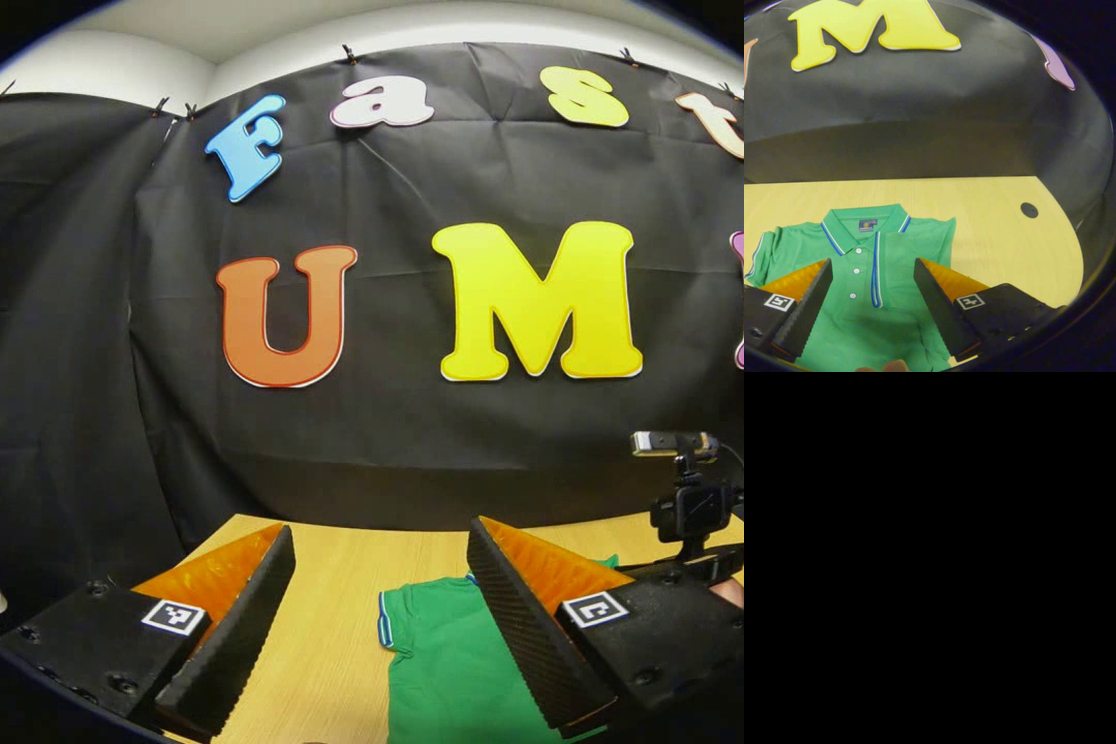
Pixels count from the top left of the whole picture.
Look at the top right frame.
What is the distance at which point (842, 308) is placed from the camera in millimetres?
149

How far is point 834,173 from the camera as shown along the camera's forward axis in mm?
378

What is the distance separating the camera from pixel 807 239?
234 mm

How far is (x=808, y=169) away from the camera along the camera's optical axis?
1.146 feet

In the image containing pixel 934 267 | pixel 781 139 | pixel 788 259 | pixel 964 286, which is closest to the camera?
pixel 964 286

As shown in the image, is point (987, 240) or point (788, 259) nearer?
point (788, 259)

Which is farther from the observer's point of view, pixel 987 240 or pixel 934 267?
pixel 987 240

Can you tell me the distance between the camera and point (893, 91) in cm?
25.1

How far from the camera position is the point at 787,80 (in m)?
0.19

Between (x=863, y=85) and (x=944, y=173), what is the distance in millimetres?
299

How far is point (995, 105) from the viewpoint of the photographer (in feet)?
0.95

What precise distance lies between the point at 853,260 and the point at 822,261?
0.14 meters

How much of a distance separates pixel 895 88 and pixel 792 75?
9.06 inches

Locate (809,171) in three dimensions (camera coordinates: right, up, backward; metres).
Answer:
(-0.311, 0.047, -0.355)

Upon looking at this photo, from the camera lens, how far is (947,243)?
283 mm

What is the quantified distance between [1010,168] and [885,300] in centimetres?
46.3

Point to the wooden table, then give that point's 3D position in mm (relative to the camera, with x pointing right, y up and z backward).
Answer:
[997, 247], at (141, -128, -287)

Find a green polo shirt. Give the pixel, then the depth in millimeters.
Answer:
[861, 311], 156 millimeters

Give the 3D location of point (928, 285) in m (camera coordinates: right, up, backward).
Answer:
(0.006, -0.084, -0.106)
